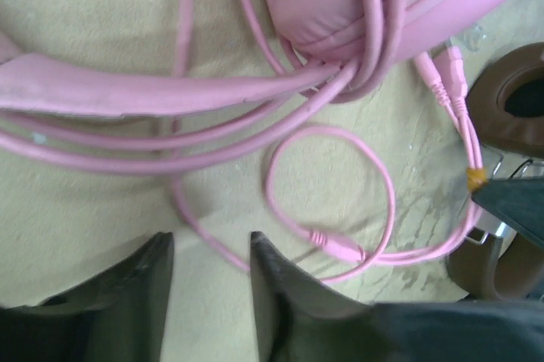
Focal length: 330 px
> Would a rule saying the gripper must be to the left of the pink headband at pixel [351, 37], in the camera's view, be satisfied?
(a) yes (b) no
(a)
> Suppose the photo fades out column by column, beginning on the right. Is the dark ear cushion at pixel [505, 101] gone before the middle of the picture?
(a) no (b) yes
(b)
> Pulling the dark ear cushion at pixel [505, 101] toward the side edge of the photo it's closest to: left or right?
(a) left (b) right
(b)
